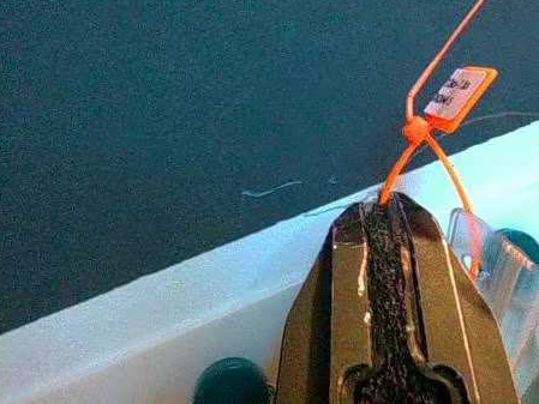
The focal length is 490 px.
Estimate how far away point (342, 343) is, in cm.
6.8
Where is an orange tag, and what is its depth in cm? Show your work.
Pixel: (467, 84)
Edge pixels: (434, 126), (479, 67)
Apparent size = √((479 - 434)² + (126 - 67)²) = 74 px
True size ≈ 2.0 cm
Depth = focal length · true size / apparent size = 490 · 2.0 / 74 = 13.2 cm
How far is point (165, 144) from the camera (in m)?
0.119
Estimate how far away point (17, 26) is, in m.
0.114
